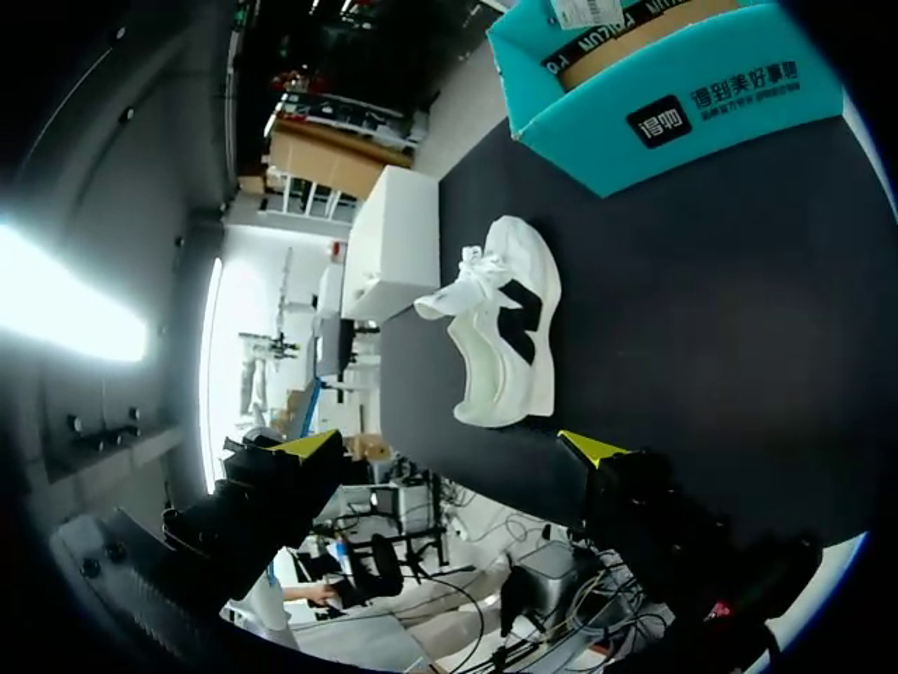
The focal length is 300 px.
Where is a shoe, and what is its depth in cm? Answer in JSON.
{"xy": [503, 295], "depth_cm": 35.7}
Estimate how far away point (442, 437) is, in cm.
58.6
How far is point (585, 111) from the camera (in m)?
0.18
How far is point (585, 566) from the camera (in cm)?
74.0
